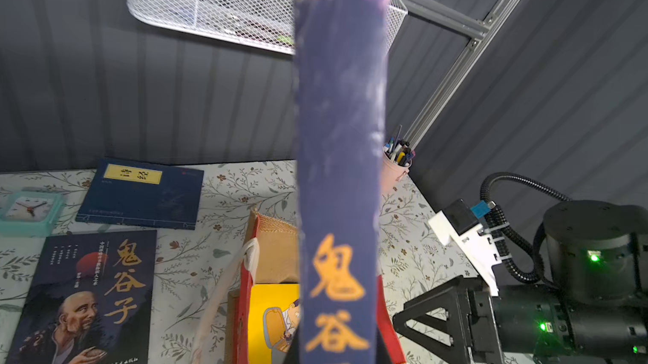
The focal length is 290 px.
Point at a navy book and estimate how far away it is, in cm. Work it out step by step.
Pixel: (139, 193)
Edges: (136, 226), (144, 162)
Apparent span = sqrt((144 - 136)^2 + (226 - 162)^2) = 64 px
Physical span ≈ 13.0 cm
Depth = focal length * physical span / apparent span = 290 * 13.0 / 64 = 58.9 cm
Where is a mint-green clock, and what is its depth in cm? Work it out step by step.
Pixel: (30, 211)
Edges: (28, 236), (30, 191)
Apparent span = sqrt((30 - 28)^2 + (236 - 191)^2) = 45 px
Physical span ≈ 6.8 cm
Depth = focal length * physical span / apparent span = 290 * 6.8 / 45 = 43.8 cm
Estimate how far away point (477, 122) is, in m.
0.805
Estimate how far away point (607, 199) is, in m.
0.583
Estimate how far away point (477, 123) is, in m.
0.805
